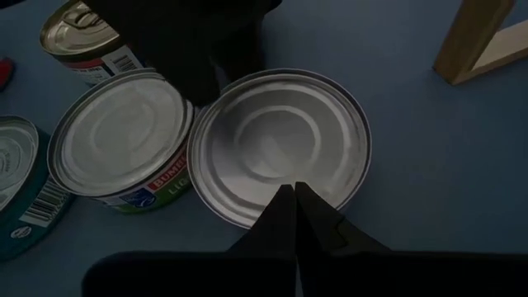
up-down alignment to the can at pixel (35, 201), tool frame: Down by 0.027 meters
the can at pixel (35, 201) lateral side vs the fingertips: Left
gripper-frame in-plane TCP move to the silver-topped tin at pixel (281, 134): Left by 0.003 meters / up by 0.016 meters
